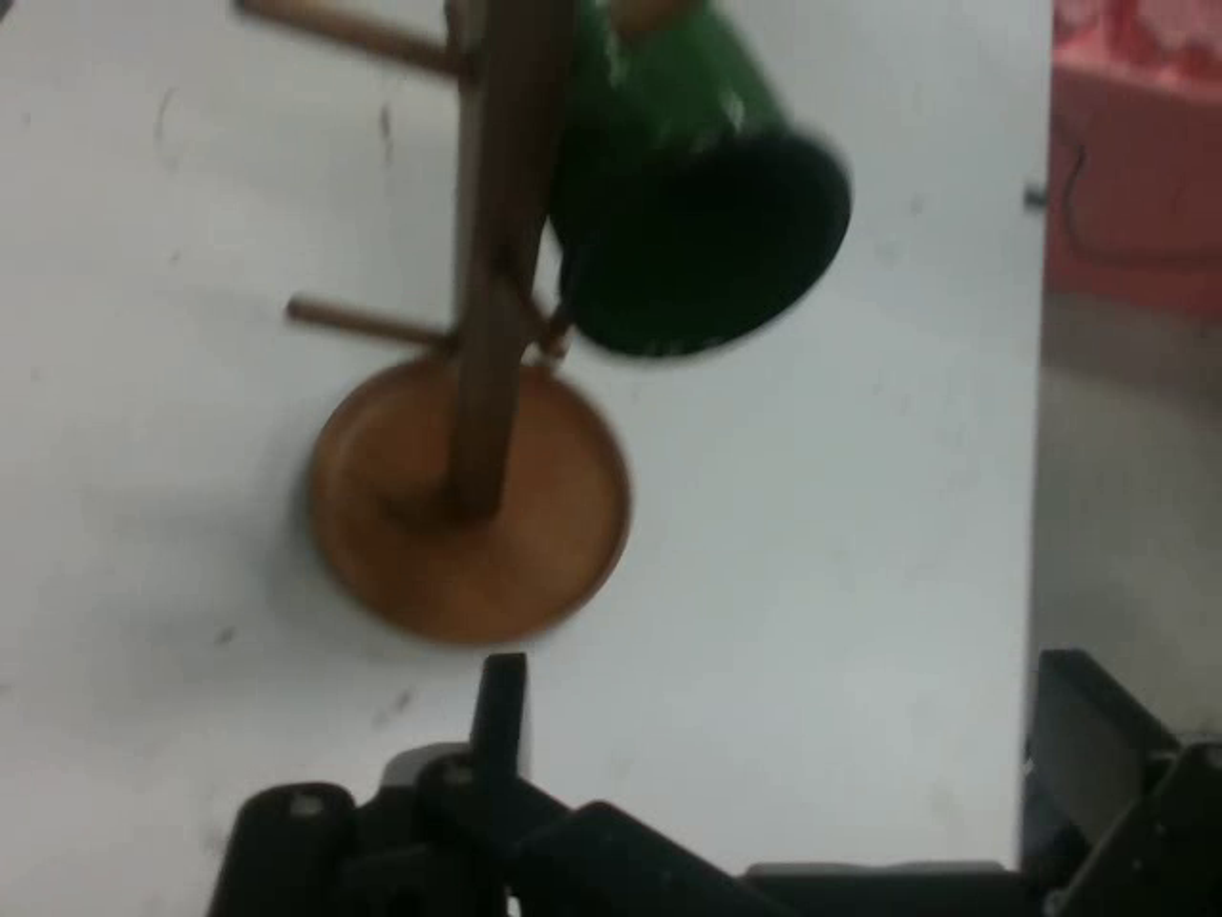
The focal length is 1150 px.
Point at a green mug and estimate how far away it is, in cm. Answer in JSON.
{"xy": [701, 214], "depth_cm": 37.6}
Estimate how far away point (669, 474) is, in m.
0.569
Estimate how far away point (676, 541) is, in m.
0.553
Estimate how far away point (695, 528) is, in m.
0.557
